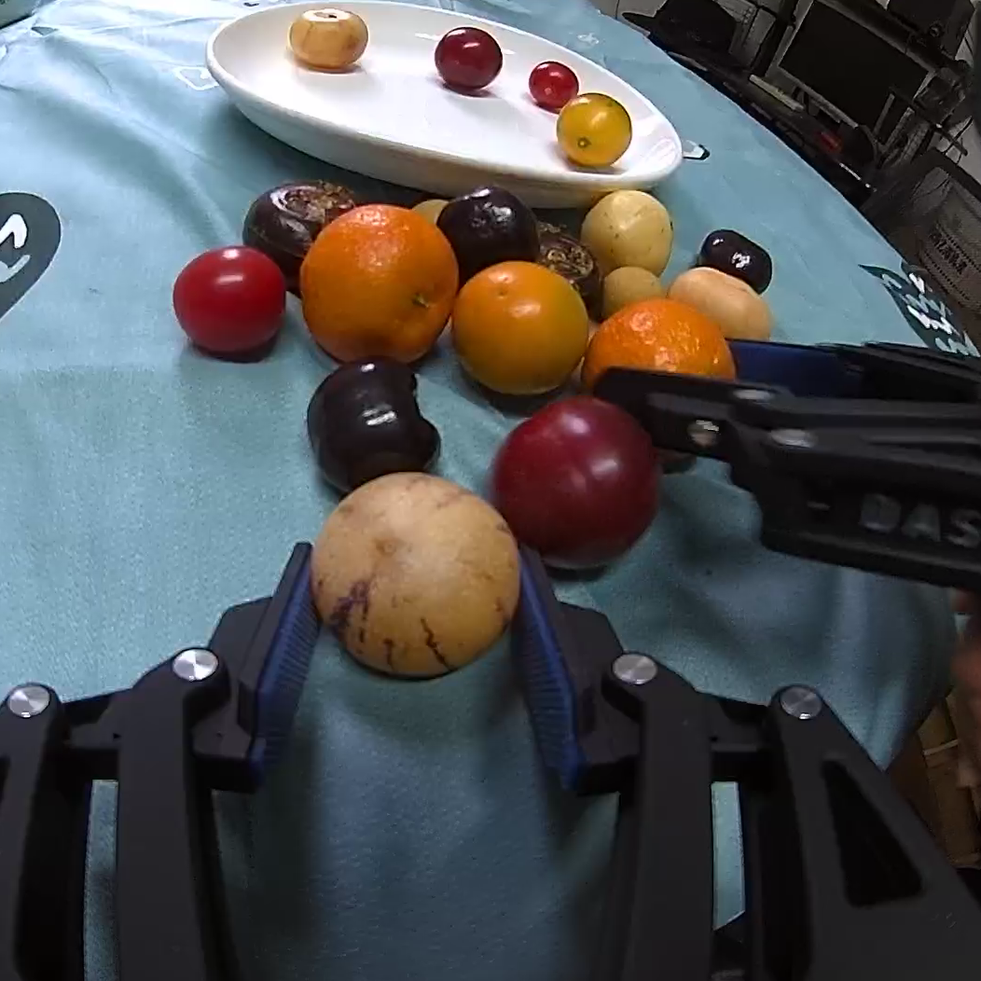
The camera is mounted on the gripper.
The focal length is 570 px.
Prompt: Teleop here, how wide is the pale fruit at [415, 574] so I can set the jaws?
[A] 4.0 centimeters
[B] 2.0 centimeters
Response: A

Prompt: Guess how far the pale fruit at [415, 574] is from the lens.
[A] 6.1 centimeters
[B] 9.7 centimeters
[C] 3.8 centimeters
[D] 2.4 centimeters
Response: B

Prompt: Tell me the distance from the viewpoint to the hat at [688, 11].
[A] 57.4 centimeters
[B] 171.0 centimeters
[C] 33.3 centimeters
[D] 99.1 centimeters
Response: D

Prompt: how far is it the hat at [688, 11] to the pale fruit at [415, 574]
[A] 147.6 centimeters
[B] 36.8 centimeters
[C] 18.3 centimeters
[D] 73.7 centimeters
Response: A

